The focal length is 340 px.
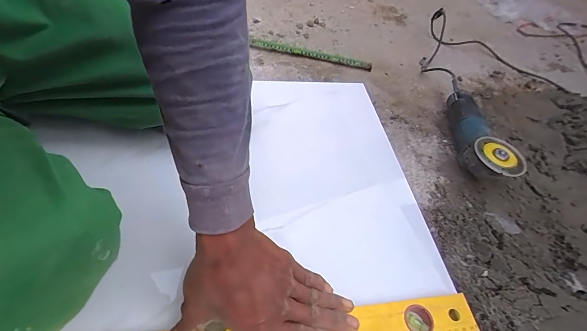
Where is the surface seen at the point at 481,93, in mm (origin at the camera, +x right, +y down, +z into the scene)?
(538, -206, 980)

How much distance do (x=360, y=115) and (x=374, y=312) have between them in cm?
38.1

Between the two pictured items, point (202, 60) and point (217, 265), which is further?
point (217, 265)

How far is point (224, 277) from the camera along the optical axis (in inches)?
11.27

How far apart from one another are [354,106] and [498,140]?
0.295m

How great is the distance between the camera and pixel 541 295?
20.69 inches

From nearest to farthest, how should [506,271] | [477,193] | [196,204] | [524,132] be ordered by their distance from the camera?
[196,204]
[506,271]
[477,193]
[524,132]

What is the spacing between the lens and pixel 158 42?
23.8 centimetres

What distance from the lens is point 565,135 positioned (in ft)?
3.052

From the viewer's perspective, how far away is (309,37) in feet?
3.236

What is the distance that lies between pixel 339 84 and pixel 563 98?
2.794 feet

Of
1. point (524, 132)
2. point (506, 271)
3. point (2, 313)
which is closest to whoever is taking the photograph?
point (2, 313)

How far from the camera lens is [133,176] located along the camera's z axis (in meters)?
0.478

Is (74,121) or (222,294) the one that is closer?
(222,294)

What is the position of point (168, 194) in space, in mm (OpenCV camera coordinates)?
(-177, 41, 484)

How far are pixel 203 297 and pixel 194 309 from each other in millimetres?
28

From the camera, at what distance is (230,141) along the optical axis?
10.46 inches

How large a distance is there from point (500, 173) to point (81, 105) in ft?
2.257

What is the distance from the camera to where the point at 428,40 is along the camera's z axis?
3.519 feet

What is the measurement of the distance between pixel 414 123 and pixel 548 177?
33.6 cm

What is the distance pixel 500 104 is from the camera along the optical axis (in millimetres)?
965

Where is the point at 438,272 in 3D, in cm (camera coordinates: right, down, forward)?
(19.9, 14.6, 47.1)
